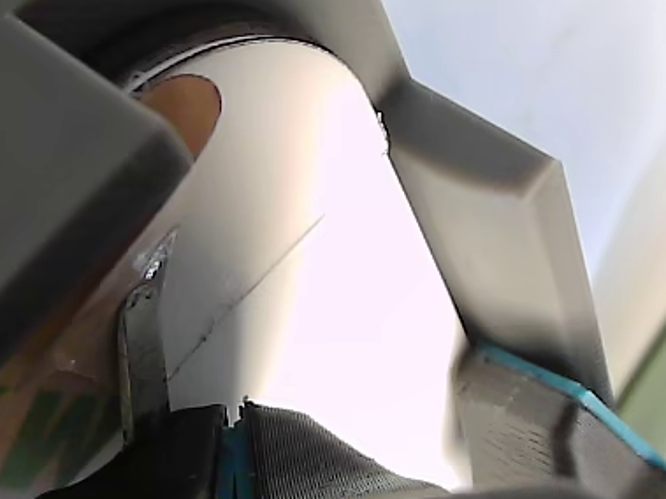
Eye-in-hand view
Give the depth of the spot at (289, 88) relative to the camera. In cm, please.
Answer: 11
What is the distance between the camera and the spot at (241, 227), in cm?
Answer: 12
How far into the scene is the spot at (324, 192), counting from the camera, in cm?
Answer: 12
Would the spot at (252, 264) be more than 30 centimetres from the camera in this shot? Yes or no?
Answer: No.
